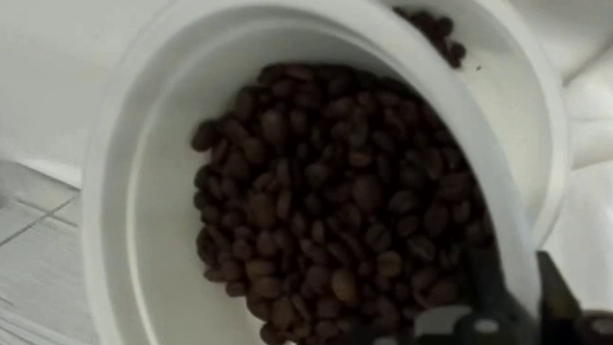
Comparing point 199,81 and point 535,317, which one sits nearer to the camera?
point 535,317

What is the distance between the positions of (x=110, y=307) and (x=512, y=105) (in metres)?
0.197

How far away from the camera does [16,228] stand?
450 millimetres

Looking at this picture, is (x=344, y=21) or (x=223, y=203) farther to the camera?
(x=223, y=203)

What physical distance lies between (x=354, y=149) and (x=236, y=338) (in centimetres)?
7.9

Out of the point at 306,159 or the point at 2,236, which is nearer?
the point at 306,159

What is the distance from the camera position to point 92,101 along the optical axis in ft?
1.408

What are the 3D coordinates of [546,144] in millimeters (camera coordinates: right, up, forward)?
(94, 11, 271)

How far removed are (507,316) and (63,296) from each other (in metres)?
0.334

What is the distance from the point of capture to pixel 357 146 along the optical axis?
19.4 centimetres

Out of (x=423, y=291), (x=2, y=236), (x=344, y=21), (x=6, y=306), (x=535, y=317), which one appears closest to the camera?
(x=535, y=317)

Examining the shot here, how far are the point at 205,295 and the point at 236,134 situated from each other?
0.178 feet

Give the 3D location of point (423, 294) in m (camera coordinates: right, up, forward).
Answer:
(0.032, -0.033, 0.190)

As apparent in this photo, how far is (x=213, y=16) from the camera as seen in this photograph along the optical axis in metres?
0.182

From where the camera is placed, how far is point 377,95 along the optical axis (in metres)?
0.194

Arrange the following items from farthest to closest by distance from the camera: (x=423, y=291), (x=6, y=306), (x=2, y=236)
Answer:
(x=2, y=236), (x=6, y=306), (x=423, y=291)

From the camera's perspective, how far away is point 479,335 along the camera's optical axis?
0.394 ft

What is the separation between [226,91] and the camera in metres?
0.213

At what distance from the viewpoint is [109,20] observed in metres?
0.402

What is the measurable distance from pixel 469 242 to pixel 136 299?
103 millimetres

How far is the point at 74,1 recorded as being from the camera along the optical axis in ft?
1.330

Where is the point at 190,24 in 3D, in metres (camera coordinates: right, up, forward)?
(-0.029, 0.037, 0.185)
